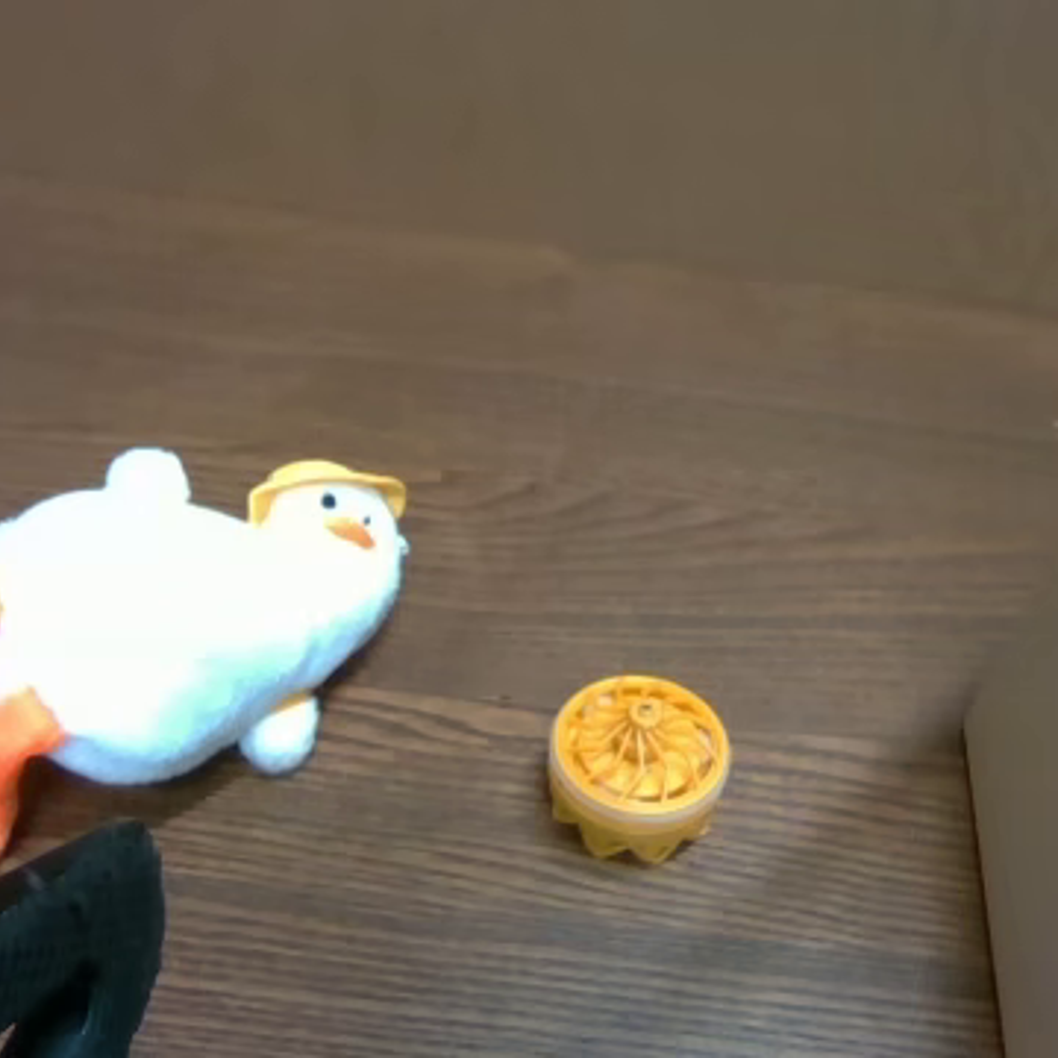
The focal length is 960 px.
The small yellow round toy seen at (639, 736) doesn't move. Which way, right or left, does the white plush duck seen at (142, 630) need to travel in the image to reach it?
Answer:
Right.
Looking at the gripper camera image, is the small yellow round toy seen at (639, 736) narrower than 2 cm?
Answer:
Nope.
